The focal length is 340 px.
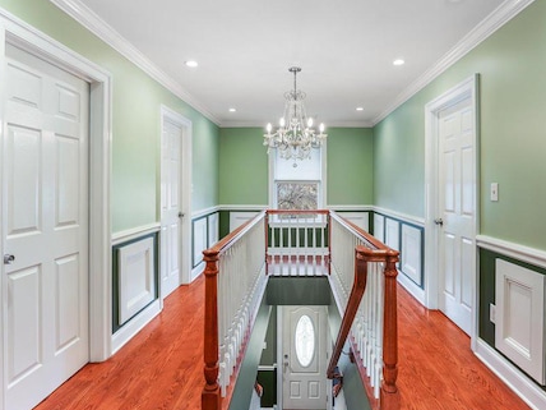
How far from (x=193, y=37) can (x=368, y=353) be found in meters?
2.58

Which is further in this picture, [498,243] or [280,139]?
[280,139]

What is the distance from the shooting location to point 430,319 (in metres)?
3.24

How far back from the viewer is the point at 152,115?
338 cm

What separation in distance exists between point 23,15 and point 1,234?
1.14 metres

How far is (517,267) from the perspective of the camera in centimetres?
205

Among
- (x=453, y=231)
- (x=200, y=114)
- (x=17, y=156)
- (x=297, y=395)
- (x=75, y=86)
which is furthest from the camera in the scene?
(x=297, y=395)

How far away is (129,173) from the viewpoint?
9.65 feet

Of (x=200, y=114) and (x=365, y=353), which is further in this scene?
(x=200, y=114)

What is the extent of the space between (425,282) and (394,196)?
4.65 feet

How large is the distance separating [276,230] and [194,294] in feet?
6.83

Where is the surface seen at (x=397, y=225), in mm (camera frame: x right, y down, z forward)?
(1704, 273, 4542)

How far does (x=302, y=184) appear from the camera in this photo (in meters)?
6.07

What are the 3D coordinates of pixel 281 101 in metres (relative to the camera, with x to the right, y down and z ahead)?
(0.12, -1.39, 4.49)

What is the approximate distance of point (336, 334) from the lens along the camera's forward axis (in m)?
3.92

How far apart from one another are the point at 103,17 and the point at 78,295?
1.92 metres

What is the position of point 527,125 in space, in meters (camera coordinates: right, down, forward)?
(1.54, -0.48, 1.94)

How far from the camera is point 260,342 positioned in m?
3.62

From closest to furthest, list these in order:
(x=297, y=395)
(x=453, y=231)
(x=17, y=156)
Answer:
1. (x=17, y=156)
2. (x=453, y=231)
3. (x=297, y=395)

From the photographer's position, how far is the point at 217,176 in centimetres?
601

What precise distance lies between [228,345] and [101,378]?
0.93 meters

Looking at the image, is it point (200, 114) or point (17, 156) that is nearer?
point (17, 156)

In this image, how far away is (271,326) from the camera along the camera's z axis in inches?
240
